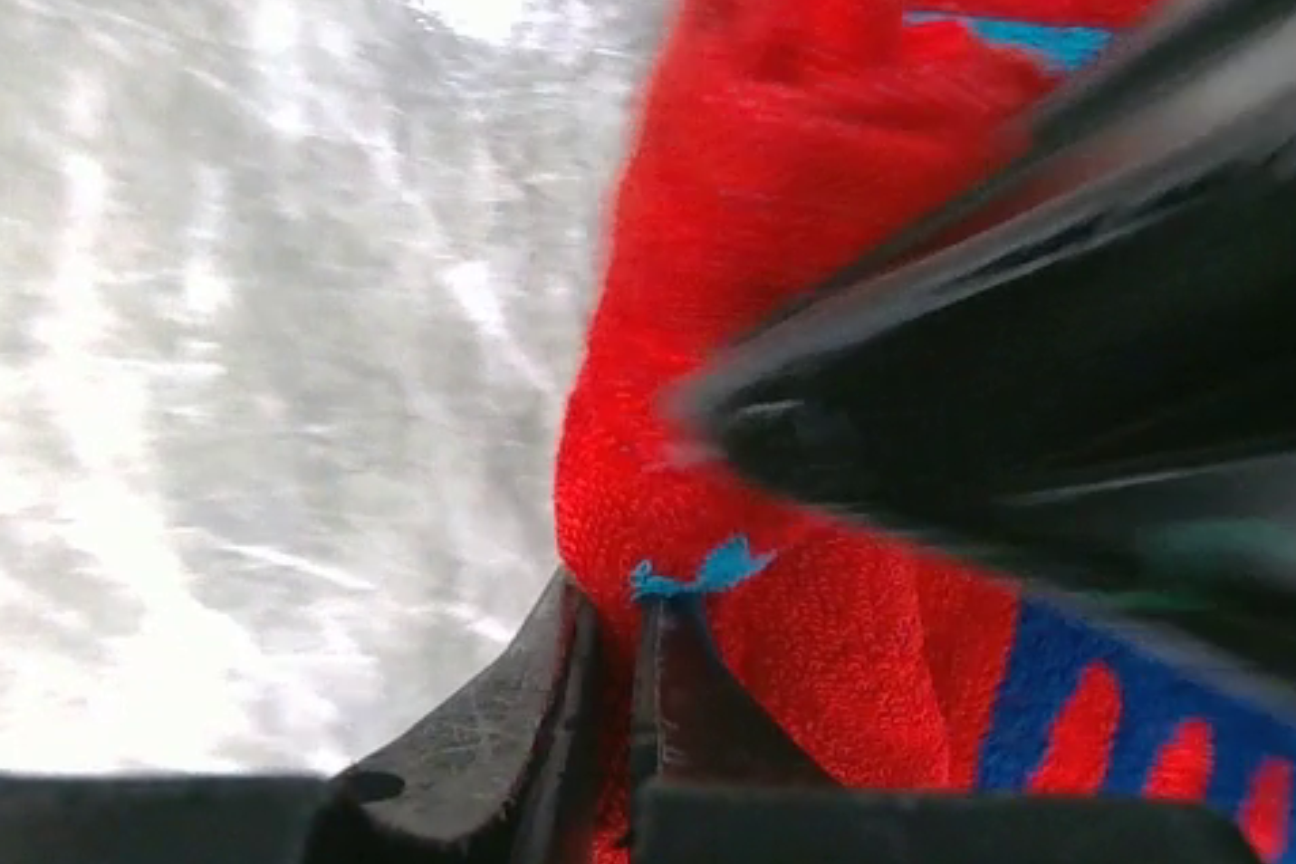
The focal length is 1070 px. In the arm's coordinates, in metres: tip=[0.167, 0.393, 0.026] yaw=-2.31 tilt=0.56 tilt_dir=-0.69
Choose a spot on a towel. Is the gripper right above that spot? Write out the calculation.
Towel: at (849, 66)
Where the gripper would land: (632, 548)
Offset right in the picture ~ 0.028 m
Offset up in the picture ~ 0.069 m
Picture right, in the arm's axes = (cos(yaw), sin(yaw)) = (cos(-2.31), sin(-2.31)) = (-0.674, -0.739)
Picture up, in the arm's axes = (-sin(yaw), cos(yaw)) = (0.739, -0.674)
Move = offset right * picture right + offset up * picture up = 0.028 * (-0.674, -0.739) + 0.069 * (0.739, -0.674) = (0.032, -0.067) m
New position = tip + move = (0.167, 0.393) + (0.032, -0.067) = (0.199, 0.326) m
Length of the move = sqrt(0.032**2 + (-0.067)**2) = 0.074 m
Lined up (within 0.02 m)? 0.074 >= 0.02, so no
